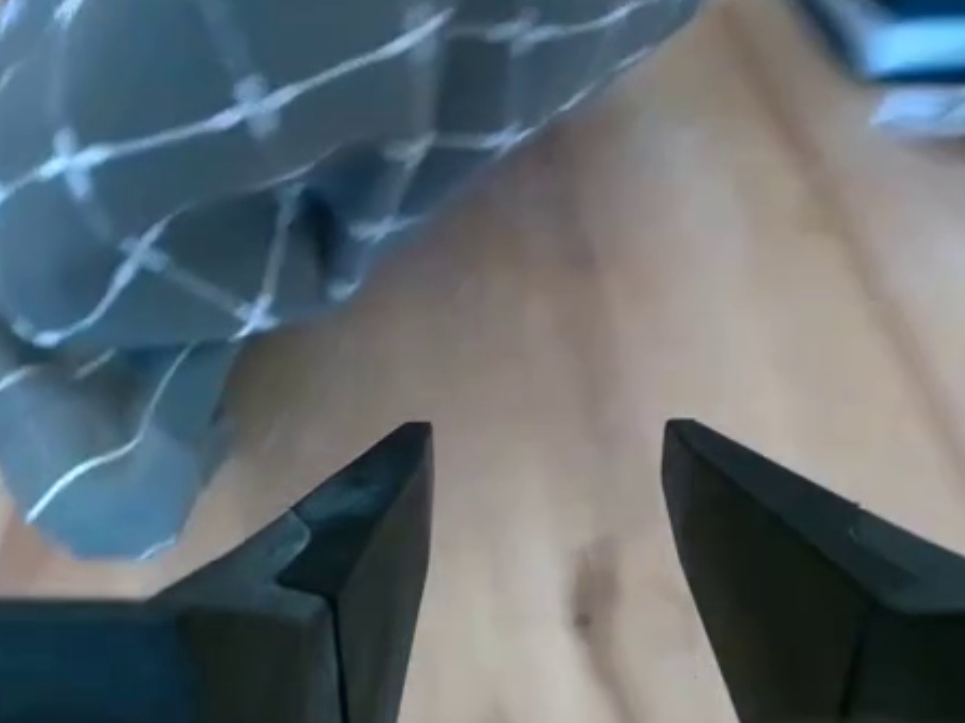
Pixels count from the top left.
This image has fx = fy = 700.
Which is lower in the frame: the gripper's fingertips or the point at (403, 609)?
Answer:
the point at (403, 609)
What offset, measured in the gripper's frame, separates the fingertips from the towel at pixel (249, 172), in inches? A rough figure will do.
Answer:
2 left; 2 up; 1 forward
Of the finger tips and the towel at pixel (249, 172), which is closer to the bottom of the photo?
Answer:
the finger tips
